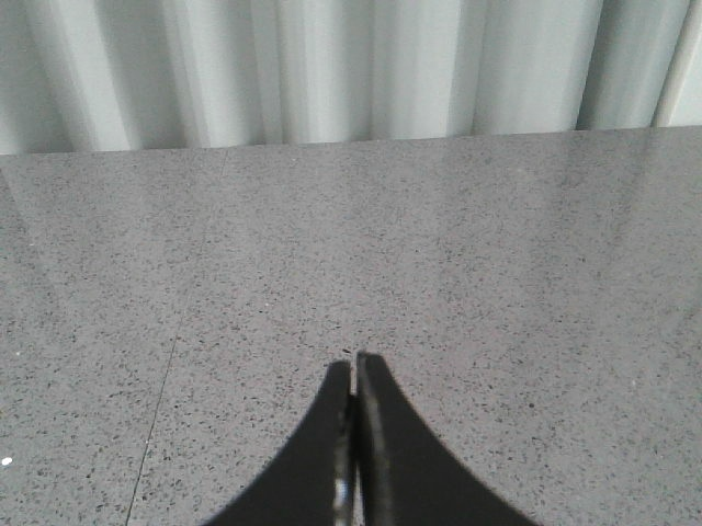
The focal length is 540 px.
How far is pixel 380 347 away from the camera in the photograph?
38.8cm

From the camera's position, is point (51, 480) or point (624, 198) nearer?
point (51, 480)

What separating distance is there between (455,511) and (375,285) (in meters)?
0.382

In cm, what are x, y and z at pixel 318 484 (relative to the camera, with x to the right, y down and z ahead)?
(-0.4, 3.0, 6.9)

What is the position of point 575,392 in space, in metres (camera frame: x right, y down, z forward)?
(0.149, 0.093, 0.355)

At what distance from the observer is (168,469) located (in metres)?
0.312

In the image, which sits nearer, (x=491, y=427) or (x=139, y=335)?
(x=491, y=427)

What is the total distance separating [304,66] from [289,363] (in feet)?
1.274

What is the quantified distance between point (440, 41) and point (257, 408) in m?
0.469

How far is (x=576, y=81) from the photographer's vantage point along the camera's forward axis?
675 millimetres

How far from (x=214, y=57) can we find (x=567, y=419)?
1.688 feet

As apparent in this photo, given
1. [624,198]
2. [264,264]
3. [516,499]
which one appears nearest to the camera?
[516,499]

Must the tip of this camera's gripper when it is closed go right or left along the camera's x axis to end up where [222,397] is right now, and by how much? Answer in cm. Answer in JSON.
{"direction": "left", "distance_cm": 8.5}

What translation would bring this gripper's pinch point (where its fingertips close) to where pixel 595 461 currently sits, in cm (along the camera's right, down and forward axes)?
(14.0, 9.0, 19.8)

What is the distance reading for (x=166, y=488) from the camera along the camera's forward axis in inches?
11.91

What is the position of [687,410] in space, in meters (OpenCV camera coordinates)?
(0.214, 0.101, 0.343)

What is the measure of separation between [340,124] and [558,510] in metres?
0.495

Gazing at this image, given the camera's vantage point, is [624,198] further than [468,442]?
Yes

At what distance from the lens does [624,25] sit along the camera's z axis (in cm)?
64.3

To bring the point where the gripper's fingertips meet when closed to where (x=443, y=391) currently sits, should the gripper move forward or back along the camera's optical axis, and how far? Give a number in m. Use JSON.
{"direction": "forward", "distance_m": 0.239}

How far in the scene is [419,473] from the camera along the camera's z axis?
71mm

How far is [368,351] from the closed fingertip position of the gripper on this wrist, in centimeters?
27.2

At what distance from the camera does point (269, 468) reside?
7.4 centimetres

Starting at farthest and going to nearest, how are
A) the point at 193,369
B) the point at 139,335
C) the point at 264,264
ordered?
1. the point at 264,264
2. the point at 139,335
3. the point at 193,369

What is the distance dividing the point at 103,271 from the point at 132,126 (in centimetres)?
25.3

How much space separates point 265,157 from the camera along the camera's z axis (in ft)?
2.113

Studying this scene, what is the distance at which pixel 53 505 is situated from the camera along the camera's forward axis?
0.295 meters
